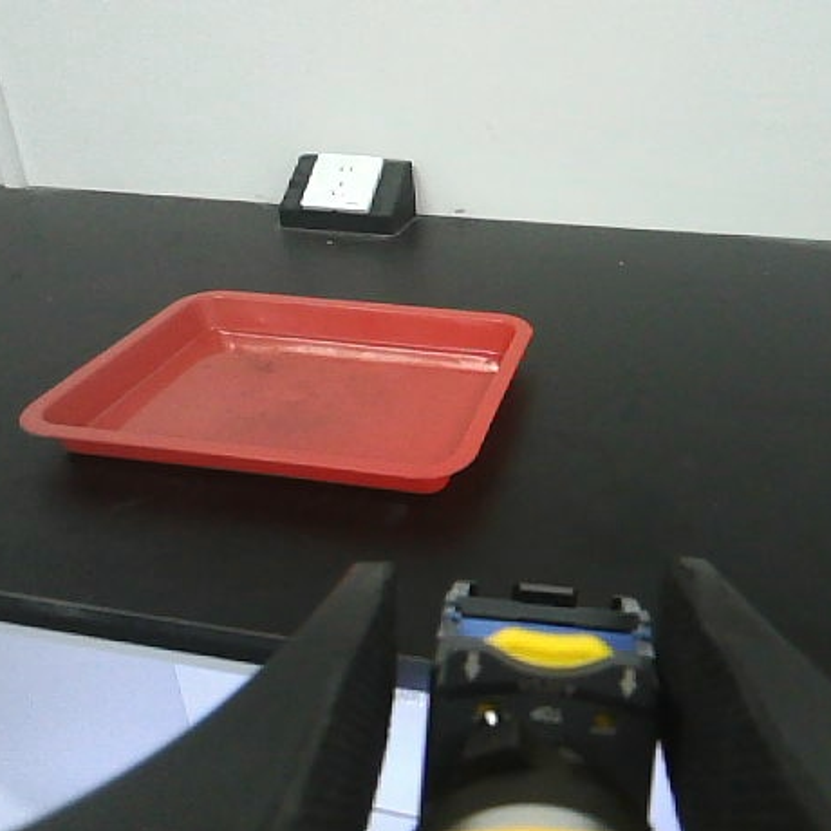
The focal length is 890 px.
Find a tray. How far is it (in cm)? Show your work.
Position in the image: (354, 392)
Edge pixels: (77, 370), (498, 406)
Span in pixels = √((498 − 77)² + (406 − 370)²) = 423 px
Real span ≈ 33.1 cm
Depth = focal length × real span / span in pixels = 890 × 33.1 / 423 = 69.6 cm
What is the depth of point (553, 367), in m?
0.772
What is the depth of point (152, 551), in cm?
55.6
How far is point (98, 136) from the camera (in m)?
1.202
